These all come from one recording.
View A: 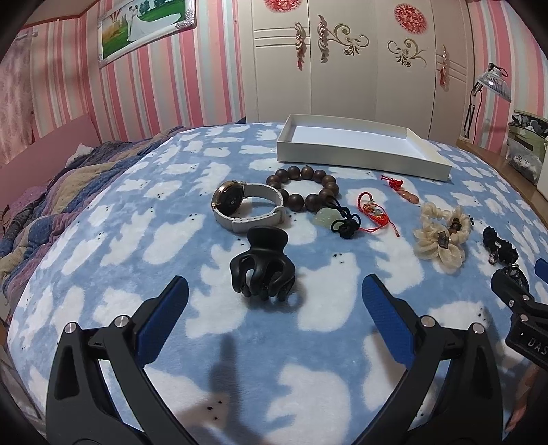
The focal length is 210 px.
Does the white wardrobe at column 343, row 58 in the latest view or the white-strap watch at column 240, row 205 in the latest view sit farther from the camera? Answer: Of the white wardrobe at column 343, row 58 in the latest view and the white-strap watch at column 240, row 205 in the latest view, the one with the larger depth is the white wardrobe.
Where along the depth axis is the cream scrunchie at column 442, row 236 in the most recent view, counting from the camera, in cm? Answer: The cream scrunchie at column 442, row 236 in the most recent view sits 17.1 centimeters from the camera.
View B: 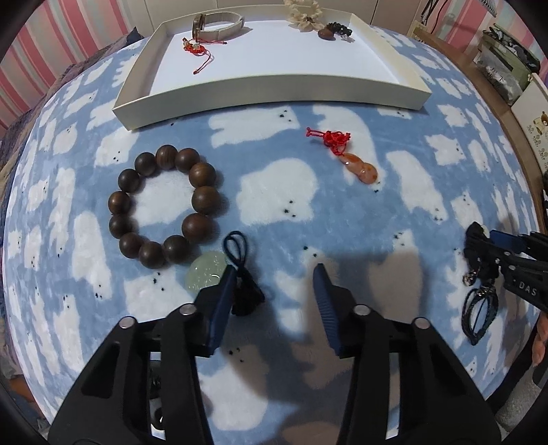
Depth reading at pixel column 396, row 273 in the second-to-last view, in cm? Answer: Pixel column 396, row 273 in the second-to-last view appears at a camera distance of 16.5 centimeters.
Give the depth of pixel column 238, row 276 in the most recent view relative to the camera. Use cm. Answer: The distance from the camera to pixel column 238, row 276 in the most recent view is 12.8 centimeters.
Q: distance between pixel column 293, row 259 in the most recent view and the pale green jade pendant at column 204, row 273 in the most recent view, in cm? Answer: The straight-line distance between pixel column 293, row 259 in the most recent view and the pale green jade pendant at column 204, row 273 in the most recent view is 5.8 centimeters.
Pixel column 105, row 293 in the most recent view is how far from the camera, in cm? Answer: The scene depth at pixel column 105, row 293 in the most recent view is 12.1 centimeters.
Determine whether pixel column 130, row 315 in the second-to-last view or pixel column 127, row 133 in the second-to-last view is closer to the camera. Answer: When pixel column 130, row 315 in the second-to-last view and pixel column 127, row 133 in the second-to-last view are compared by distance to the camera, the closer is pixel column 130, row 315 in the second-to-last view.
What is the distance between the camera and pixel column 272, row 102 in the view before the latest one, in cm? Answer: The z-distance from the camera to pixel column 272, row 102 in the view before the latest one is 111.2 centimeters.
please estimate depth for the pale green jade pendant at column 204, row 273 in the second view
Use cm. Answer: From the lens, the pale green jade pendant at column 204, row 273 in the second view is about 12.8 centimeters away.
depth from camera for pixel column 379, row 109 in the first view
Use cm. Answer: The distance from the camera to pixel column 379, row 109 in the first view is 103.5 centimeters.
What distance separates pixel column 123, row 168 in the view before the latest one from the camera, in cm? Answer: The estimated depth of pixel column 123, row 168 in the view before the latest one from the camera is 100.1 centimeters.
